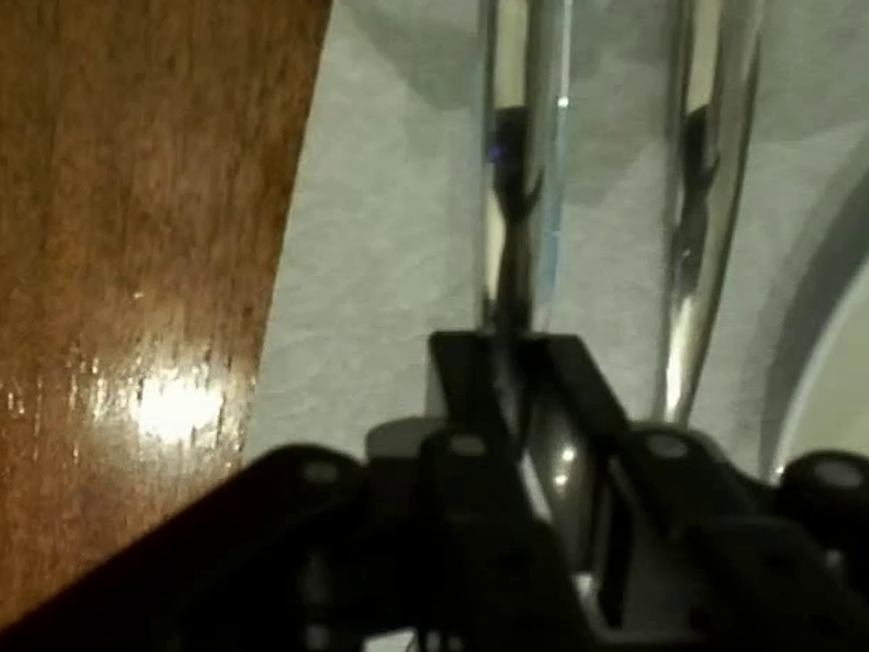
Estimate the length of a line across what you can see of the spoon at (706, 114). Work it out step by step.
Actual size ≈ 1.6 cm
Edge pixels: (674, 110), (751, 121)
Size in the image = √((751 − 674)² + (121 − 110)²) = 78 px
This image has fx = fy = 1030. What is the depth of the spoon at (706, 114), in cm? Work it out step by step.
Depth = focal length × actual size ÷ size in the image = 1030 × 1.6 ÷ 78 = 21.1 cm
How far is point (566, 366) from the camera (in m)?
0.15
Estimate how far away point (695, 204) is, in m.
0.22
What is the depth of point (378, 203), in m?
0.23
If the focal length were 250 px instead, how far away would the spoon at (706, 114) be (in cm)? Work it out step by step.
Depth = focal length × actual size ÷ size in the image = 250 × 1.6 ÷ 78 = 5.1 cm
